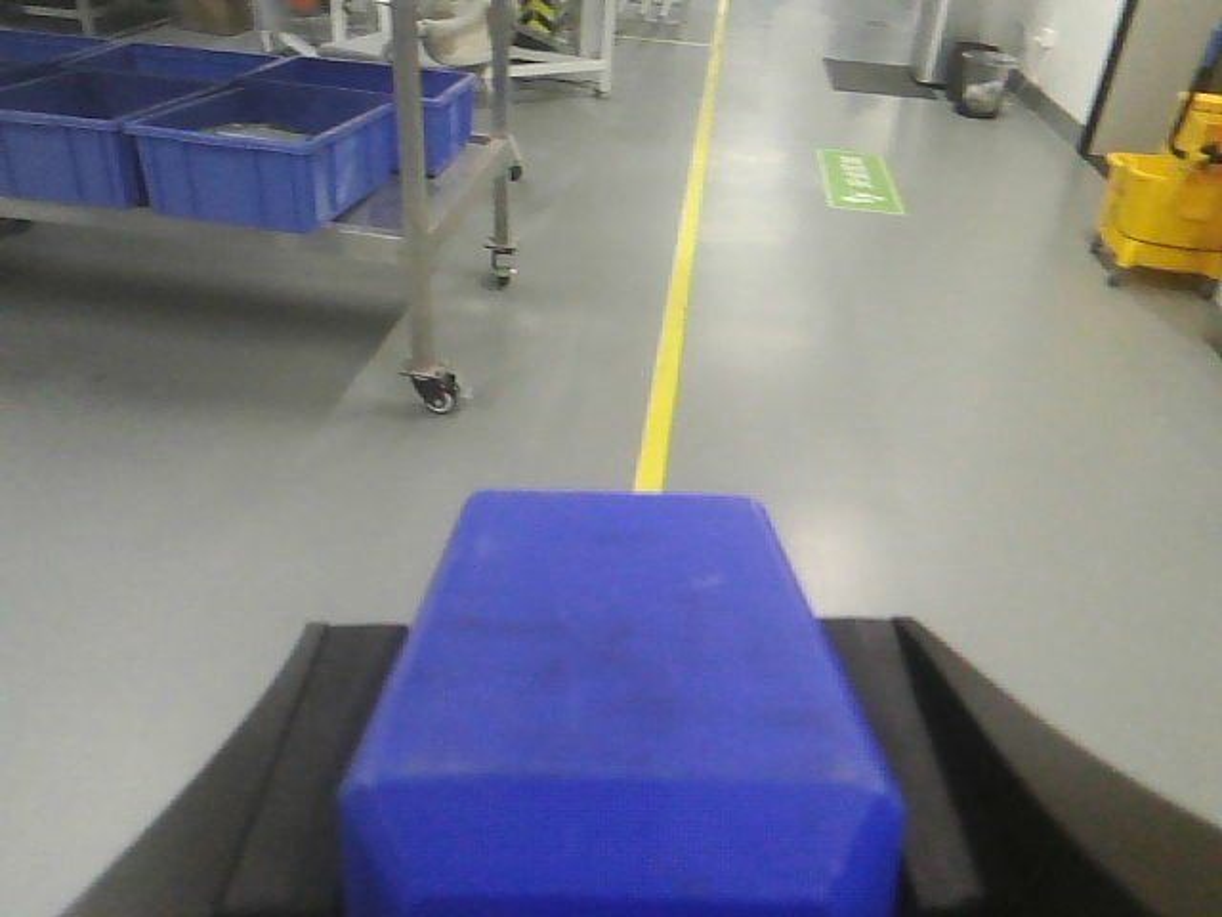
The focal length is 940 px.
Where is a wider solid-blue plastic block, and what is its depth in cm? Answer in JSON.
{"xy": [617, 730], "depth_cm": 7.8}
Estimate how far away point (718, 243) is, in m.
2.907
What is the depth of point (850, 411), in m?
2.088
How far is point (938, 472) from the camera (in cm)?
190.1
